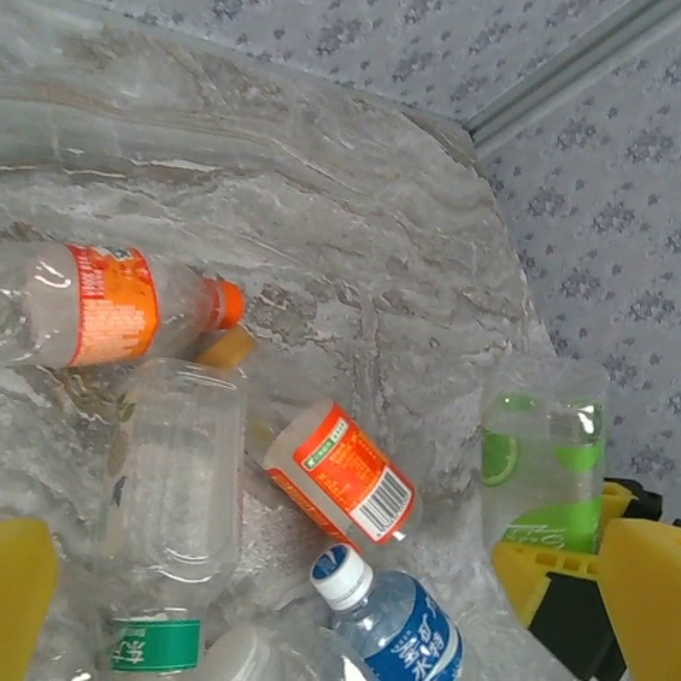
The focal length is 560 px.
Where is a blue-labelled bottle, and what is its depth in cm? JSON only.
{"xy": [403, 639], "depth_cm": 29.5}
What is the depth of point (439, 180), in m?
0.617
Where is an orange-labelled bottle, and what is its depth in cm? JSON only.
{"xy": [84, 305], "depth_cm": 24.9}
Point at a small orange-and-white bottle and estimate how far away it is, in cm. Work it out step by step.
Location: (339, 475)
Opposite edges: (272, 477), (342, 407)
Size in pixels = √((342 - 272)² + (477 - 407)²) = 99 px
Real size ≈ 5.7 cm
Depth = focal length · real size / size in pixels = 560 · 5.7 / 99 = 32.2 cm
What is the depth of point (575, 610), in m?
0.260
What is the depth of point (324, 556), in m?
0.318
